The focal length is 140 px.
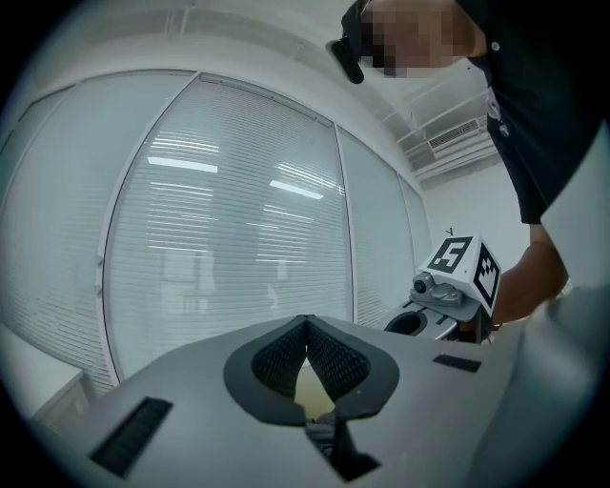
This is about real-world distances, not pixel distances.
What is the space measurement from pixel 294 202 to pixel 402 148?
8.527 feet

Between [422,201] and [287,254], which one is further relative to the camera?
[422,201]

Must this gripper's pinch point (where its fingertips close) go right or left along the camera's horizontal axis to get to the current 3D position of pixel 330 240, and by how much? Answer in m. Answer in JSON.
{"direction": "right", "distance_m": 0.124}

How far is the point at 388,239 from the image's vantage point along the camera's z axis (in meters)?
1.028

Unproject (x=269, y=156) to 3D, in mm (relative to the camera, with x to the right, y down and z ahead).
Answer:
(-168, -426, 617)

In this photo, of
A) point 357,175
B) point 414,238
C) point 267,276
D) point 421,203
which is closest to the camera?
point 267,276

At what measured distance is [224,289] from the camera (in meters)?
0.447

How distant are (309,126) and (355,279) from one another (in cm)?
102.4

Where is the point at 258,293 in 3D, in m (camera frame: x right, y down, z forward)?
(-0.169, 0.178, 0.507)

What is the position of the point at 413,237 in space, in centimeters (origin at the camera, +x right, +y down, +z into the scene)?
(118.3, -8.1, 134.5)

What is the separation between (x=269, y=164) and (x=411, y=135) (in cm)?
253.7

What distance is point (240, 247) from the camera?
1.636 feet

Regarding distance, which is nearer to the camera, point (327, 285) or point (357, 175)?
point (327, 285)

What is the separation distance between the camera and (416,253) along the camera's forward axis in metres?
1.330

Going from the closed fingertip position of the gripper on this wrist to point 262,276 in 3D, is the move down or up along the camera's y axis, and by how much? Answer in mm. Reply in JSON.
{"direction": "down", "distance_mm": 66}

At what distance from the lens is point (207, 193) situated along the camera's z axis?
0.456m

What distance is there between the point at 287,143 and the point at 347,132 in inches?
28.53

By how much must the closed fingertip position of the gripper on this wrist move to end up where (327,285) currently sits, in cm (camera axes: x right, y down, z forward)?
(10.3, 14.0, 56.0)

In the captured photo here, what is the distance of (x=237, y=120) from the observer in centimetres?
55.2

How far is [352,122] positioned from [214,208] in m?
1.514

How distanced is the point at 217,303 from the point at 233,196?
0.395 m

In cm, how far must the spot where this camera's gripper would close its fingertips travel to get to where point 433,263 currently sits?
17.2

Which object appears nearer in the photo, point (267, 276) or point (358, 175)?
point (267, 276)

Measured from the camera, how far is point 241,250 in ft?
1.637

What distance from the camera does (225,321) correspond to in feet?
1.406

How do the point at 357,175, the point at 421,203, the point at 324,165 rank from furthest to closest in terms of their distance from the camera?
the point at 421,203, the point at 357,175, the point at 324,165

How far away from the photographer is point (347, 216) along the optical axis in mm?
813
